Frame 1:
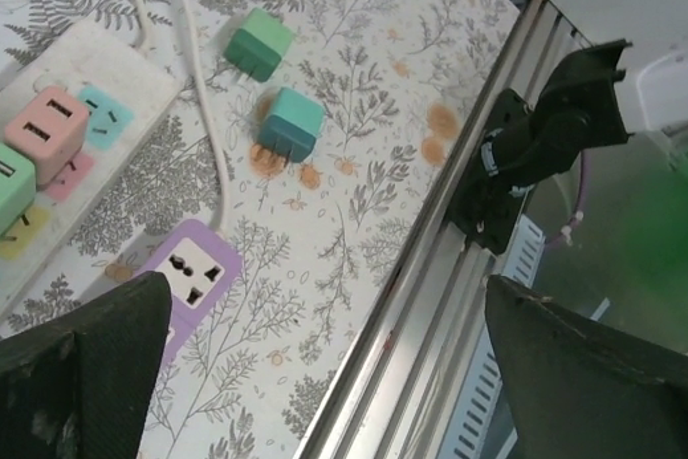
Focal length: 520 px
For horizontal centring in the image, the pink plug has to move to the right.
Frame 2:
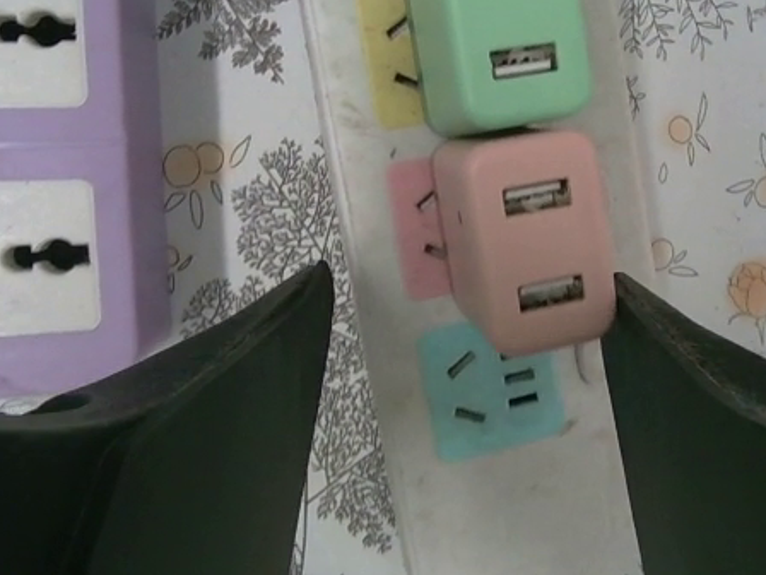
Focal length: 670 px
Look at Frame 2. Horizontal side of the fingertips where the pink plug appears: right
